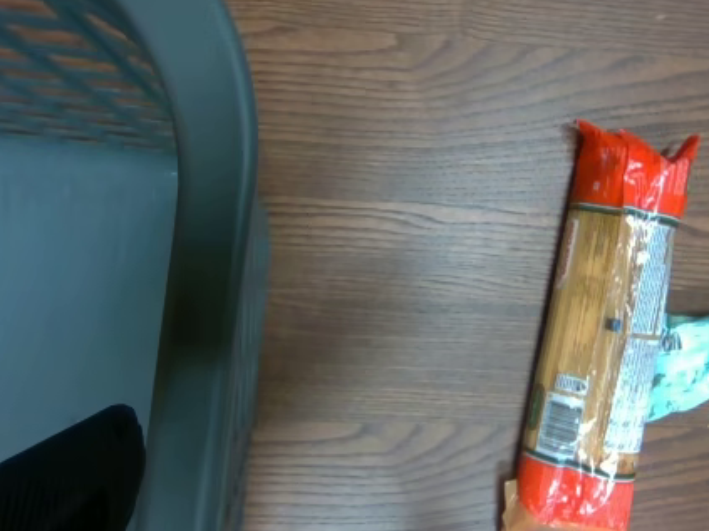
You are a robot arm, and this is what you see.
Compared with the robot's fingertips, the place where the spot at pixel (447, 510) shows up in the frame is lower.
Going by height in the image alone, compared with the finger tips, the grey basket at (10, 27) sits higher.
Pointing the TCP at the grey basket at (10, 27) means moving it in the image up.
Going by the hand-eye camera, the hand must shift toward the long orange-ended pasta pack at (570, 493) down.
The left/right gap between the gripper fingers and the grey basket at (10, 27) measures 14.1 cm to the left.
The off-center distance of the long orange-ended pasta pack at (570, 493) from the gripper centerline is 10.4 cm to the right.
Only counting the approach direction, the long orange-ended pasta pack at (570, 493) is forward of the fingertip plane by 19.1 cm.
